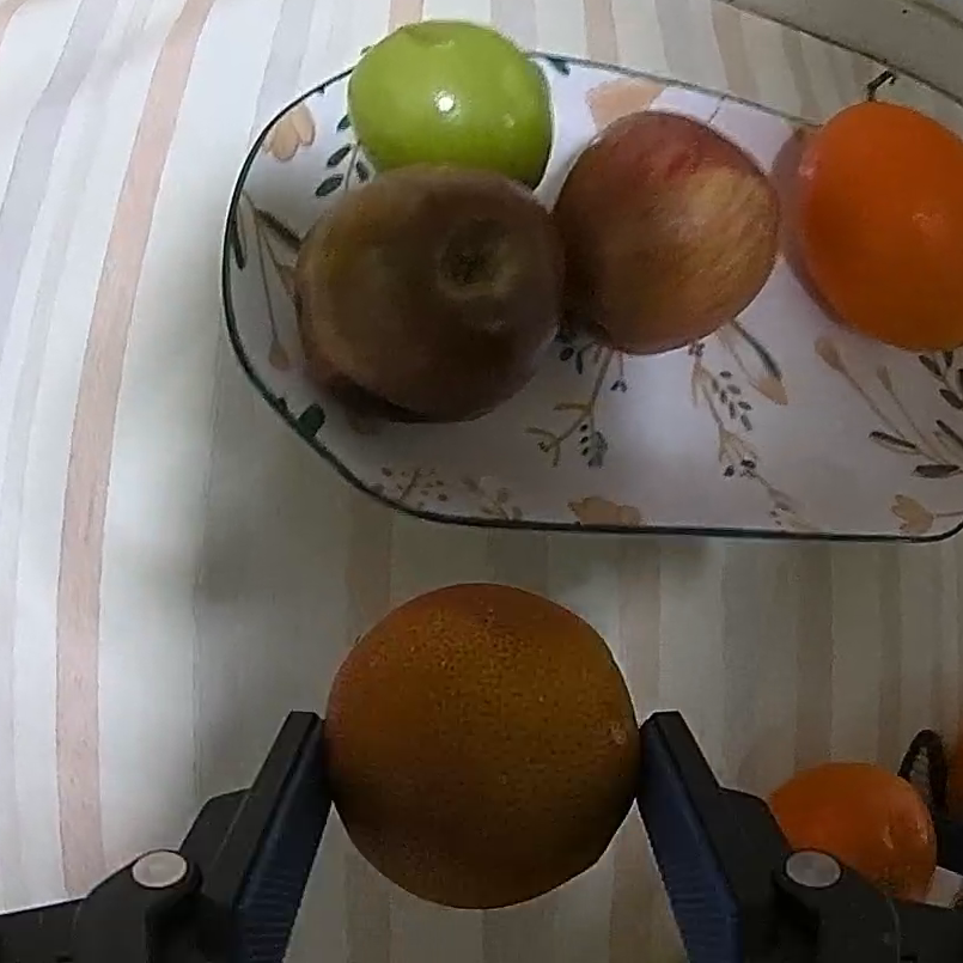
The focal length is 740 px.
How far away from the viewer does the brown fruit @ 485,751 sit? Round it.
I'd estimate 4 inches.

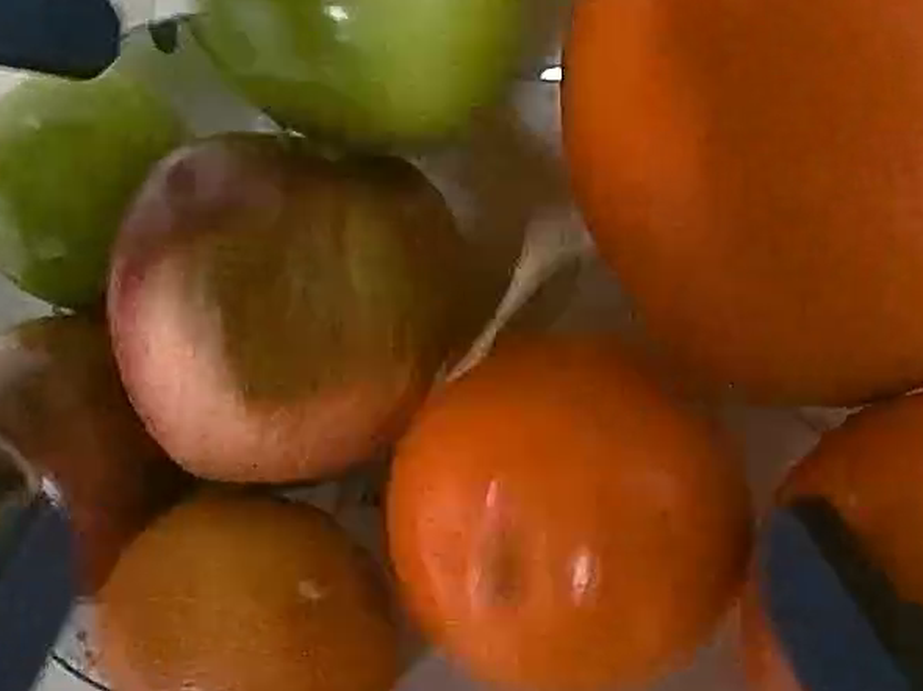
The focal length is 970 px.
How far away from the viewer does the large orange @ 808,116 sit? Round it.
I'd estimate 5 inches.

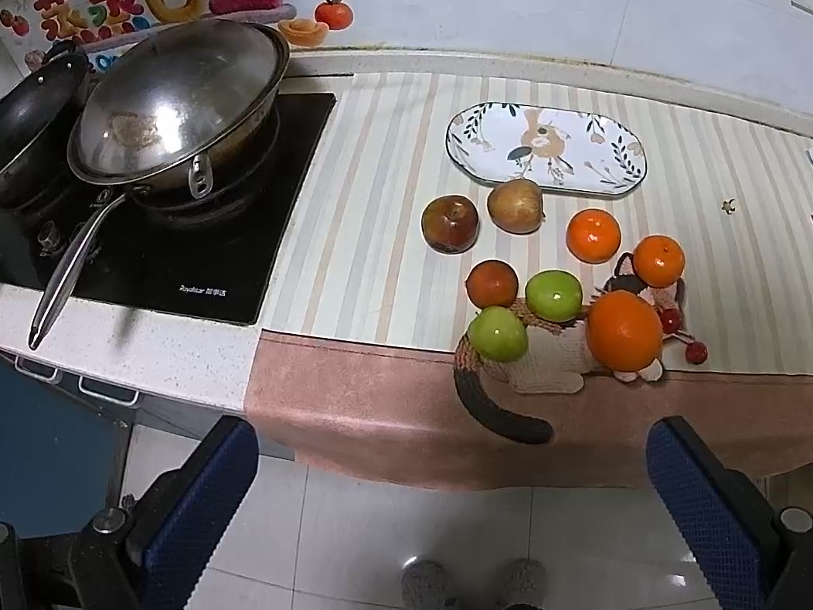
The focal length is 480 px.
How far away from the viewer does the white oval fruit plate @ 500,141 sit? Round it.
I'd estimate 25 inches.

